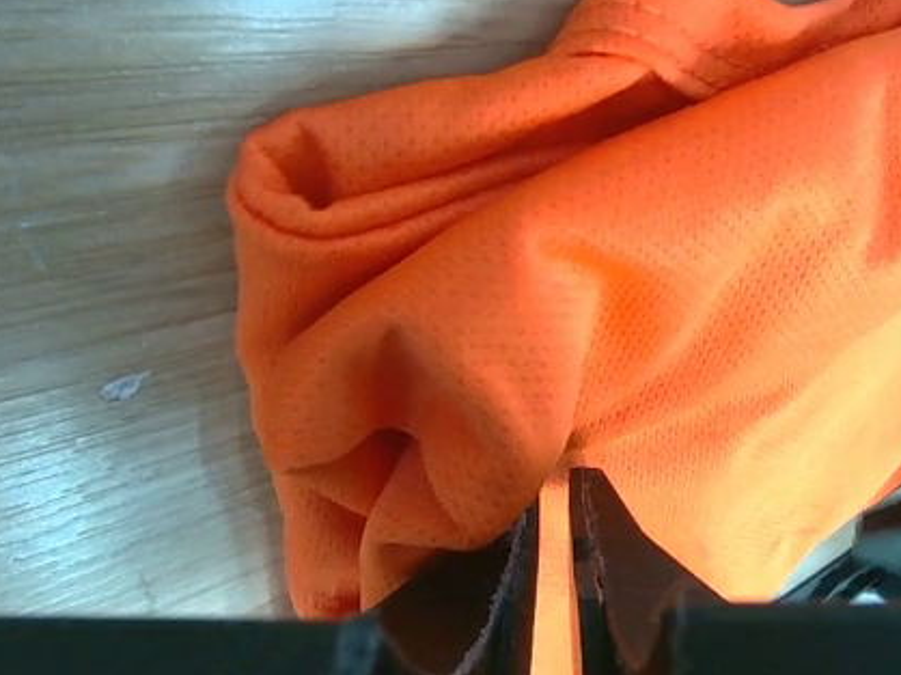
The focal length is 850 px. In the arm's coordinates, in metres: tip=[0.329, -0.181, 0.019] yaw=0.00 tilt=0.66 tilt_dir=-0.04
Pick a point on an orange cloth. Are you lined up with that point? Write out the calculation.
Orange cloth: at (733, 253)
Where the gripper would land, going straight down: (523, 437)
Error right in the image ≈ 0.021 m
Error up in the image ≈ 0.050 m
Image right, in the arm's axes = (cos(yaw), sin(yaw)) = (cos(0.00), sin(0.00)) = (1.000, 0.000)
Image up, in the arm's axes = (-sin(yaw), cos(yaw)) = (0.000, 1.000)
Move = error right × image right + error up × image up = 0.021 × (1.000, 0.000) + 0.050 × (0.000, 1.000) = (0.021, 0.050) m
Target = tip + move = (0.329, -0.181) + (0.021, 0.050) = (0.350, -0.131) m
Distance to move = √(0.021² + 0.050²) = 0.054 m
Lined up (within 0.02 m)? 0.054 ≥ 0.02, so no
